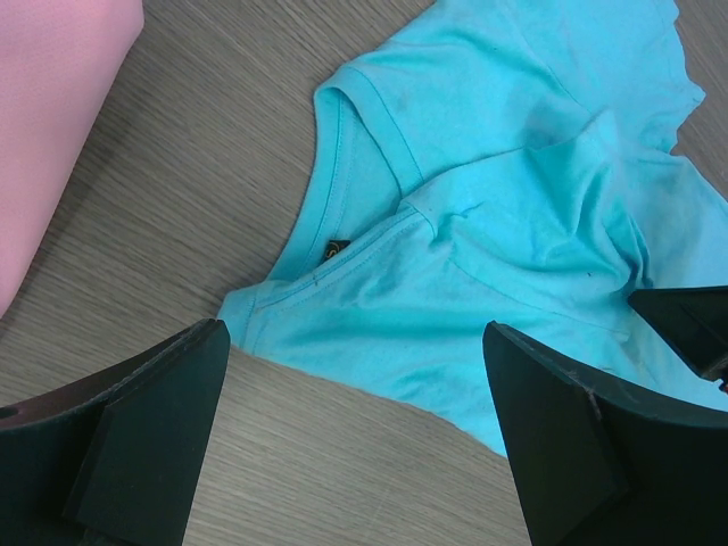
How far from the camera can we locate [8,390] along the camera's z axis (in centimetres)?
19.2

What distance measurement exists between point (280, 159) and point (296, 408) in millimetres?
135

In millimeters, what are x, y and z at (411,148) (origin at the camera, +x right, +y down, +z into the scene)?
(27, -74, 261)

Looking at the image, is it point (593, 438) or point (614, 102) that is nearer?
point (593, 438)

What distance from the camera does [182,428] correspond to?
111 millimetres

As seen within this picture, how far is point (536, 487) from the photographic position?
0.106 m

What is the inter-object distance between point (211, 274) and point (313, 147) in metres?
0.086

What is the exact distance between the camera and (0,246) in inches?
6.75

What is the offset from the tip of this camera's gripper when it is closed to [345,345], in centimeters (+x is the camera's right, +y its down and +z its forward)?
(-0.7, 1.8, 8.5)

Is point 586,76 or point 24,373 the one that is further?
point 586,76

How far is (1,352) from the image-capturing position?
0.190 metres

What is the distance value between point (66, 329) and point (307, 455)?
5.45 inches

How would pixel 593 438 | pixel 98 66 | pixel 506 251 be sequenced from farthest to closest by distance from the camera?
pixel 506 251 > pixel 98 66 > pixel 593 438

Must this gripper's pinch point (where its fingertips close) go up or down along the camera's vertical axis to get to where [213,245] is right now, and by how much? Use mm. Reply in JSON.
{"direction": "up", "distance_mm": 33}

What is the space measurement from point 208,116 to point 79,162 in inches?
2.42

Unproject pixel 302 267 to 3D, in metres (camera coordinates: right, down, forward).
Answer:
(-0.033, -0.004, 0.238)

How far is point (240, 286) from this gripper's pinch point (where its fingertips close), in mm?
102

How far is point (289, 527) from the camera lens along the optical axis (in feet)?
0.822

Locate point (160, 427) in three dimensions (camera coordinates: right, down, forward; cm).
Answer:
(-4.5, 3.4, 9.9)

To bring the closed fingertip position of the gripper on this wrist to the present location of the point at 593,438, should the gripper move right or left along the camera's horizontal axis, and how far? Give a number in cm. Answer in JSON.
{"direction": "right", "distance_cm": 4.5}

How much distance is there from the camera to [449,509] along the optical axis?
296mm

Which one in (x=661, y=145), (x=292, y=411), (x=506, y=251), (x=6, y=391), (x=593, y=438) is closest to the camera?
(x=593, y=438)

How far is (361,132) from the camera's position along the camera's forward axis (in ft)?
0.818

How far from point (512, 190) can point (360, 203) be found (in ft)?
0.351

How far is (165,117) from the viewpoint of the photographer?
8.28 inches

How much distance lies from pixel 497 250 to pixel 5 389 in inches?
10.46

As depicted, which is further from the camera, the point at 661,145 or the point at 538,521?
the point at 661,145
